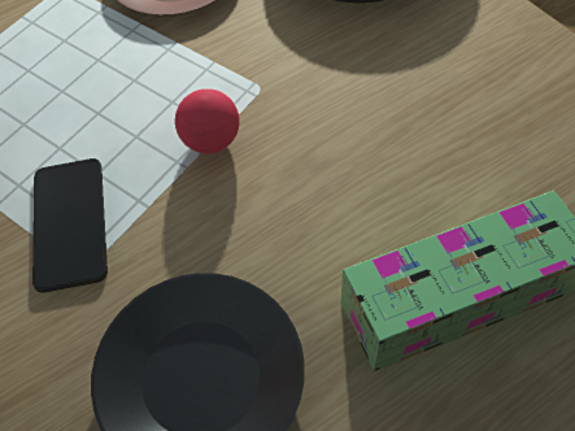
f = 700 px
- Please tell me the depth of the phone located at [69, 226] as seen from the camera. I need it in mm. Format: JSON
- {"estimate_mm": 679}
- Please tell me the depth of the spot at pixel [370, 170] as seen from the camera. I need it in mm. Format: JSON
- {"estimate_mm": 710}
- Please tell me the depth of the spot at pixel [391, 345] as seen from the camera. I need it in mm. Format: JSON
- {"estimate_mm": 562}
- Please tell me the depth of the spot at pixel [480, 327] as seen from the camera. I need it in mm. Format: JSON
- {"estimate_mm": 613}
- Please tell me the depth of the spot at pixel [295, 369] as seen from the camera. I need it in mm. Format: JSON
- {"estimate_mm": 581}
